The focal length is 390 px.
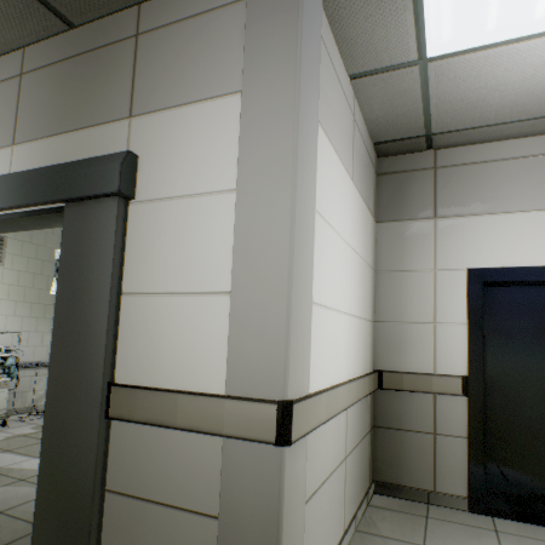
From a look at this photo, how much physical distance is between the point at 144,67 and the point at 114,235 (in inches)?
39.0

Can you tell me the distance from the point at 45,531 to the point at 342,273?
2.21 m

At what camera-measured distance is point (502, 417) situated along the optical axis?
3.26 m

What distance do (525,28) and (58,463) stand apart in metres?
3.58

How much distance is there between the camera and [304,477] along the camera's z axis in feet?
5.76

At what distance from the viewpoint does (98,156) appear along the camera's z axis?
87.2 inches

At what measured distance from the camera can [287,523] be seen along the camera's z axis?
156 centimetres

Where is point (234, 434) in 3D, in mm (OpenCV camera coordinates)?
(-162, 702, 1631)

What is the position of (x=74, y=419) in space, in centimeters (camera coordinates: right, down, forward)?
(-102, 76, 198)

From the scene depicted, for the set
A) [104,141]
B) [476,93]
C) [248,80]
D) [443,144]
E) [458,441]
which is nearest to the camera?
[248,80]

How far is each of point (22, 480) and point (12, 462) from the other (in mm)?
640

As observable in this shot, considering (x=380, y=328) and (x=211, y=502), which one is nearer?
(x=211, y=502)

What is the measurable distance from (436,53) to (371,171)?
1198 millimetres

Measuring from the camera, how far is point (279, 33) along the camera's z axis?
6.30 feet

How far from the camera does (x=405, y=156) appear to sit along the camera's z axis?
393 centimetres

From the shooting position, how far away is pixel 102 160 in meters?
2.17

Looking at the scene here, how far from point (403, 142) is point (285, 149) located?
7.68 ft

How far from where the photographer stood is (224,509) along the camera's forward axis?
1.61 metres

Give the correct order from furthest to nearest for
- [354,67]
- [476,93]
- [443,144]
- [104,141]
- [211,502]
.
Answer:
[443,144] → [476,93] → [354,67] → [104,141] → [211,502]

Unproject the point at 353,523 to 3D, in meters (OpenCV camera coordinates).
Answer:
(0.59, 1.84, 2.68)

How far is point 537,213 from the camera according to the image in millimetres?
3358

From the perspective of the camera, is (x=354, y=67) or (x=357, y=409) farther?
(x=357, y=409)

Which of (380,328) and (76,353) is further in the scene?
(380,328)
